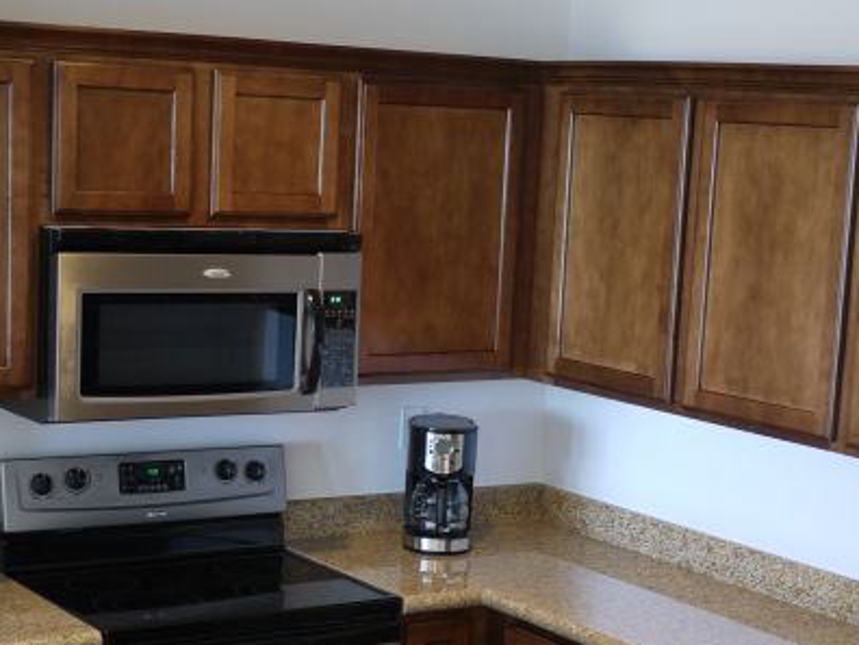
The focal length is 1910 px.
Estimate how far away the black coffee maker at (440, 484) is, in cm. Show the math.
Opposite edges: (440, 412), (434, 555)
Actual size ≈ 34.6 cm
Apparent size = sqrt((440 - 434)^2 + (555 - 412)^2) = 143 px
Distance from the camera = focal length * actual size / apparent size = 1910 * 34.6 / 143 = 462.1 cm
